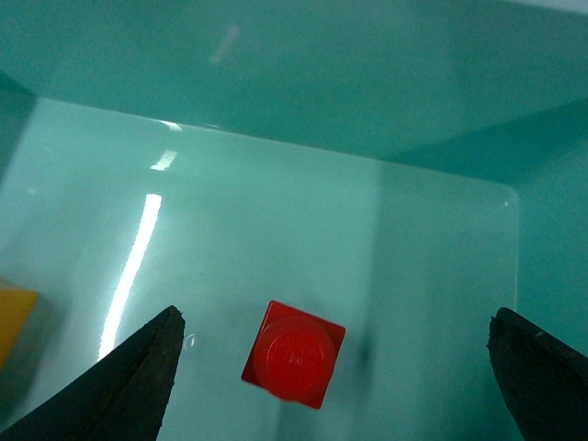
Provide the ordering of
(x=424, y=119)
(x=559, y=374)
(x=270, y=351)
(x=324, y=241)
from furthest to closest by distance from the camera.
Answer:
1. (x=324, y=241)
2. (x=424, y=119)
3. (x=270, y=351)
4. (x=559, y=374)

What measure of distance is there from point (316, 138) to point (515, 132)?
0.283 feet

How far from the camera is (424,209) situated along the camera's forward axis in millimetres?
188

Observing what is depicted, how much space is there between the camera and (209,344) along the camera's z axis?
0.561 ft

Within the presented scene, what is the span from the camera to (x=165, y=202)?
0.187 metres

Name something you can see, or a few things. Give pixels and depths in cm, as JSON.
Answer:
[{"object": "red block", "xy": [294, 353], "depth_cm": 11.9}, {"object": "yellow brick", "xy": [16, 316], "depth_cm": 16.5}]

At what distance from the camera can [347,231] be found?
0.185m

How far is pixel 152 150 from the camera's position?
0.631 ft

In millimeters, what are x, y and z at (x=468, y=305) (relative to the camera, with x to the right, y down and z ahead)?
(82, 37, 178)

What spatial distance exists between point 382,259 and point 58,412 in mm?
145

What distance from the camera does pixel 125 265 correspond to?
0.179 metres

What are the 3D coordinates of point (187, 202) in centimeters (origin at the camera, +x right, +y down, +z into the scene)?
(-5.6, -1.3, 18.7)

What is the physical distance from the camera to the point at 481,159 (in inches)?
6.82

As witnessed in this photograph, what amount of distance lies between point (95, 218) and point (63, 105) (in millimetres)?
64

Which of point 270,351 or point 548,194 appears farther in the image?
point 548,194

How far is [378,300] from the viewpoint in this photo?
17.7cm

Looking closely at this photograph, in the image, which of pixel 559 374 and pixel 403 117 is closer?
pixel 559 374

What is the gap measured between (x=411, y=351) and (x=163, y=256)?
12.6cm
